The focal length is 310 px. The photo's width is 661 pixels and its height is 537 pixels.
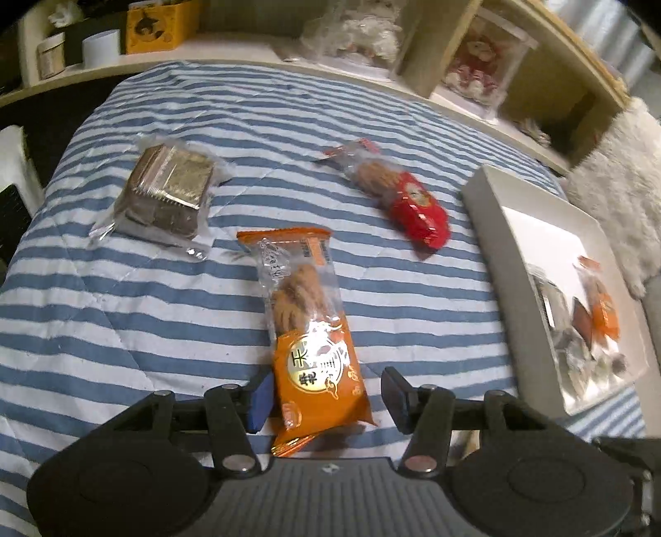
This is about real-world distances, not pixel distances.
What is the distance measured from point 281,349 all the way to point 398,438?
94mm

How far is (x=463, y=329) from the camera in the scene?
0.776 ft

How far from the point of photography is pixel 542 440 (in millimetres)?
59

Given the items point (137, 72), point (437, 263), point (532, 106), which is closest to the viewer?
point (437, 263)

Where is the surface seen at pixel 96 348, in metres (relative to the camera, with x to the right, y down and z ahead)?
(-0.124, 0.025, 0.129)

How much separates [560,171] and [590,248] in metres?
0.293

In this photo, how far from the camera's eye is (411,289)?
233 mm

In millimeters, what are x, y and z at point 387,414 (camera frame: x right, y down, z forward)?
(36, 69, 178)

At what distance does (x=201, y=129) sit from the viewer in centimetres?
22.9

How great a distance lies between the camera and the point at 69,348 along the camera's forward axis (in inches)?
4.73

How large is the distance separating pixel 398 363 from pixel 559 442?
14.3 centimetres

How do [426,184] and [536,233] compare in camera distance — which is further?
[536,233]

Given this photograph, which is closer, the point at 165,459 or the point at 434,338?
the point at 165,459

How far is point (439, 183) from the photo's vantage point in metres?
0.313

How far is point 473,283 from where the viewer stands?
265 millimetres

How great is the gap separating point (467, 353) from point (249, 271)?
0.176 metres

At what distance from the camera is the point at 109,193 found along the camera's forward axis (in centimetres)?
17.0

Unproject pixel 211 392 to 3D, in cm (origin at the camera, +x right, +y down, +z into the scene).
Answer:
(-3.9, 3.0, 9.4)

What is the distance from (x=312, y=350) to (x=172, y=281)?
0.313 feet

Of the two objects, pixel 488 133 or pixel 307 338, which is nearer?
pixel 307 338

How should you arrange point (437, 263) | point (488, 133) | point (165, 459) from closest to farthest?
point (165, 459)
point (437, 263)
point (488, 133)

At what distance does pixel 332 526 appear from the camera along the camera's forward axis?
44 millimetres

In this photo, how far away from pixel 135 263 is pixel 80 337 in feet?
0.187
